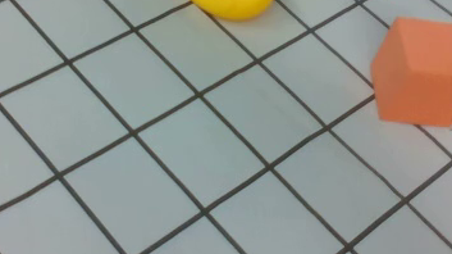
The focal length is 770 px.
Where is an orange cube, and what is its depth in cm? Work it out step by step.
Pixel: (427, 71)
Opposite edges: (421, 123), (433, 22)
Span in pixels = √((433 - 421)² + (123 - 22)²) = 102 px
Physical span ≈ 4.9 cm
Distance from the camera = focal length · physical span / span in pixels = 770 · 4.9 / 102 = 37.0 cm
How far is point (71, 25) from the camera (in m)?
0.380
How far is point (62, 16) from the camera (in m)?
0.383
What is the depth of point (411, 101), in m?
0.371
